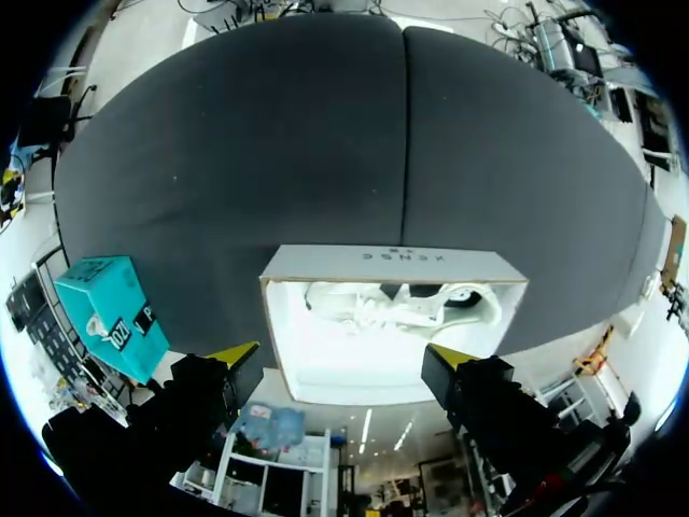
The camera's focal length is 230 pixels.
Estimate the camera's range to pixel (x=297, y=360).
1: 71.9 in
2: 35.3 in
3: 8.5 in
4: 17.3 in
4
Estimate the camera's range to the white shoebox at (x=392, y=260).
1: 6.1 in
2: 11.9 in
2
Estimate the camera's range to pixel (x=437, y=219).
1: 42.0 in
2: 23.2 in
3: 12.8 in
3
Estimate the camera's range to pixel (x=158, y=353).
1: 10.0 in
2: 16.7 in
3: 27.7 in
2
Estimate the camera's range to pixel (x=504, y=203).
1: 7.8 in
2: 12.1 in
2
Estimate the camera's range to pixel (x=461, y=153).
1: 6.3 in
2: 10.9 in
3: 18.9 in
2
